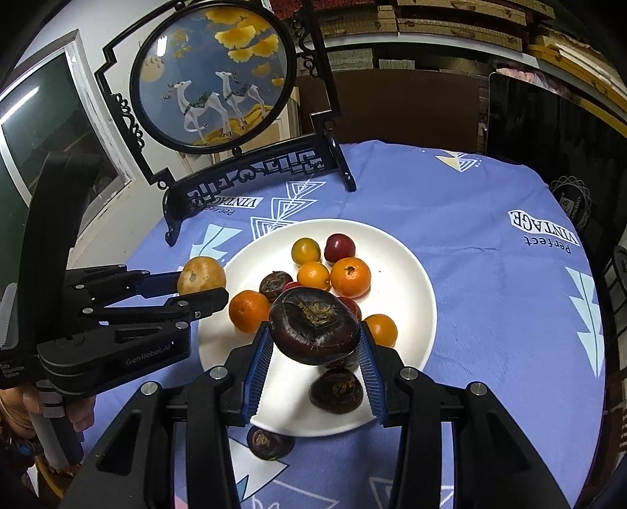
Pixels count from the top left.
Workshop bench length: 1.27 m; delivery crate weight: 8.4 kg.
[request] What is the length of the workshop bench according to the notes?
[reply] 1.27 m
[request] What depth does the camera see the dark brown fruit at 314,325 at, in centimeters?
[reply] 10.4 centimetres
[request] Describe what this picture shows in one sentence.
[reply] A black gripper holds a dark brown item above a white plate of small fruits on a blue patterned tablecloth, with another gripper holding a round yellowish item at the left and a decorative framed picture behind.
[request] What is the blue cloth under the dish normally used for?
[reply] Covering a table
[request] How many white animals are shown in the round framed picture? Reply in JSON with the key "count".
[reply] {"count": 2}
